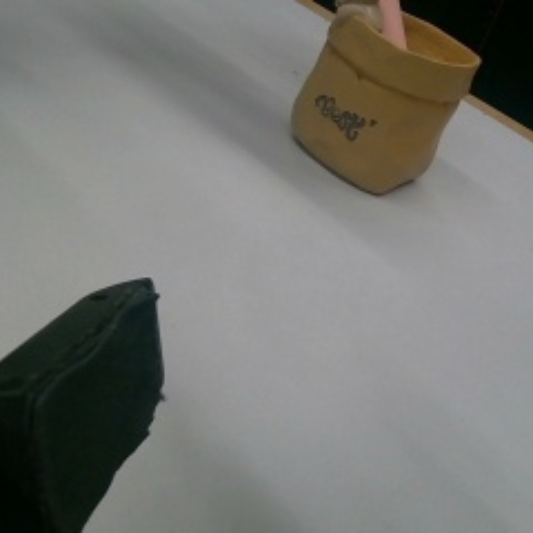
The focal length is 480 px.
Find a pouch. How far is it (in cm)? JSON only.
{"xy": [383, 105], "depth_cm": 23.5}
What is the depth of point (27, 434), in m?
0.06
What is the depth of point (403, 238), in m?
0.24
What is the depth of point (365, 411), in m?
0.16
